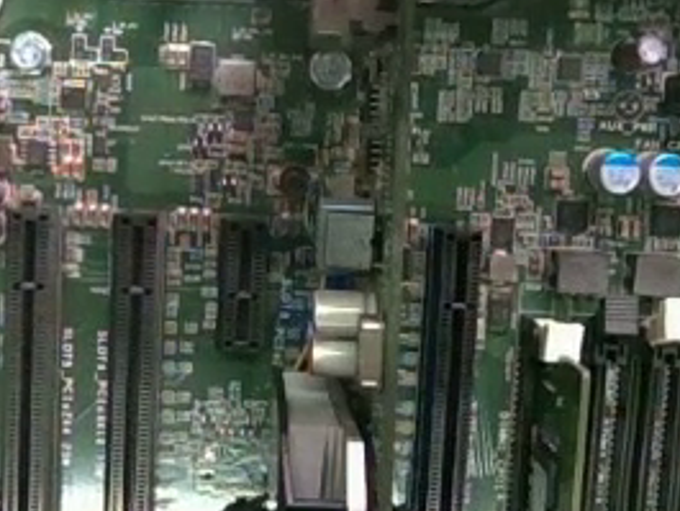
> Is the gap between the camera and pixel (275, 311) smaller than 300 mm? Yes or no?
yes
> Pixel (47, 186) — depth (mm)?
195 mm
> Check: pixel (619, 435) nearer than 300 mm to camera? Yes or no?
yes
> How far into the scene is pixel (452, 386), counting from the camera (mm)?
202 mm
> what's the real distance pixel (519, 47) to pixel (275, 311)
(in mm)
70 mm
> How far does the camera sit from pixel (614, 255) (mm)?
204 mm
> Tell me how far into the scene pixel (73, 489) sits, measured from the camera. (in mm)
201 mm
